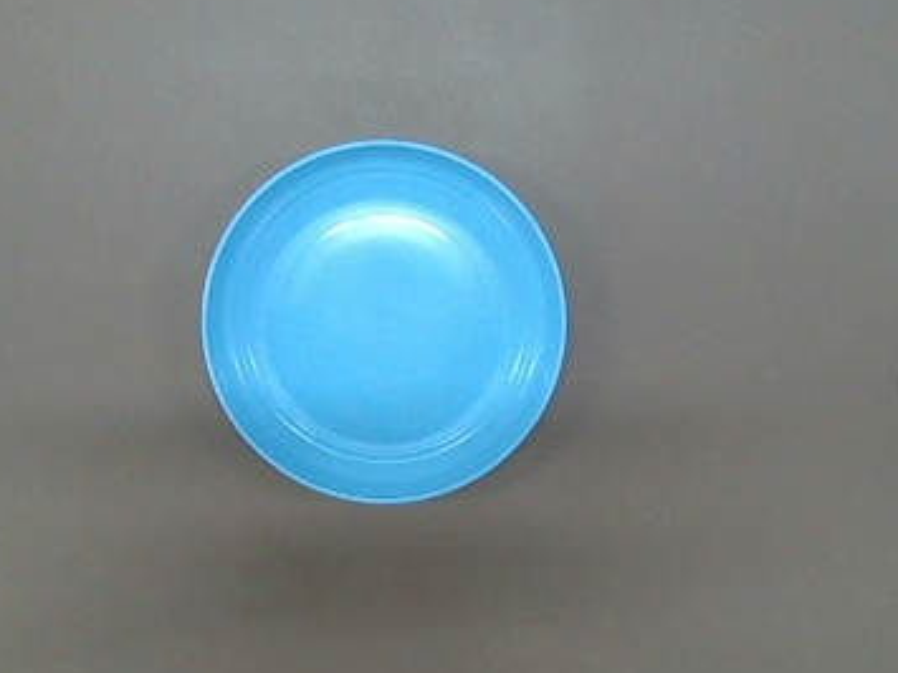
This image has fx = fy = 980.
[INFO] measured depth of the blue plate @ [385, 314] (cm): 54.8
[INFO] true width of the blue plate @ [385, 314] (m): 0.197
